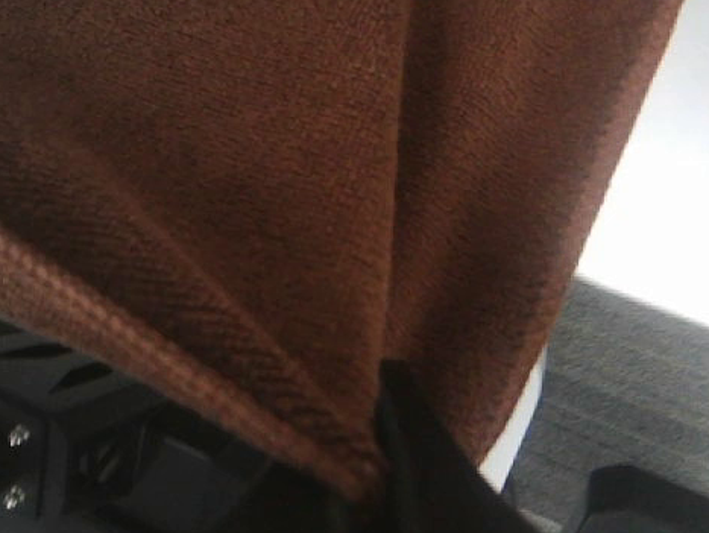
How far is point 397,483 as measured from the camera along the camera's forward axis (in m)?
0.084

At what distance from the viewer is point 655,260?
256 millimetres

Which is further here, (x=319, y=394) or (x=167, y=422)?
(x=167, y=422)

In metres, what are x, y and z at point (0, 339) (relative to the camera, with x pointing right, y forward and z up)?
(-0.176, 0.386, -0.036)

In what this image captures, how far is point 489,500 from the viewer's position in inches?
3.18

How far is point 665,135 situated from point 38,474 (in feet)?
0.927

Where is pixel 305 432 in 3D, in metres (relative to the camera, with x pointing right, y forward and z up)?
(-0.006, 0.093, -0.020)

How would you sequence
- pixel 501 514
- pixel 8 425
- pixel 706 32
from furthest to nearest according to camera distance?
pixel 8 425, pixel 706 32, pixel 501 514

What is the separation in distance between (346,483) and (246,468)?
293mm

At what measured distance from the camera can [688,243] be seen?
25.1cm

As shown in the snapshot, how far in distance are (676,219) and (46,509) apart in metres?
0.282

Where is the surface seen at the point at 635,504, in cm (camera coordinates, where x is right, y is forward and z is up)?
(9.5, 26.2, -8.0)

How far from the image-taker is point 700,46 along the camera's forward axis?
0.227 metres

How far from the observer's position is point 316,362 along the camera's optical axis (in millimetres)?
111

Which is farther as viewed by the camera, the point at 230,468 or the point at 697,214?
the point at 230,468

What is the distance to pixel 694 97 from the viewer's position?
233 mm

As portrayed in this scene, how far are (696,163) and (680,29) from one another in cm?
4.2

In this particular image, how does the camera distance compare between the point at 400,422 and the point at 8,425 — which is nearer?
the point at 400,422

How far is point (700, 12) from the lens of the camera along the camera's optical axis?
0.223m

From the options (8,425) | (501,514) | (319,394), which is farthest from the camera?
(8,425)

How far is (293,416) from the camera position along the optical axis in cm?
9.3

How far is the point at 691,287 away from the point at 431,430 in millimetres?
191
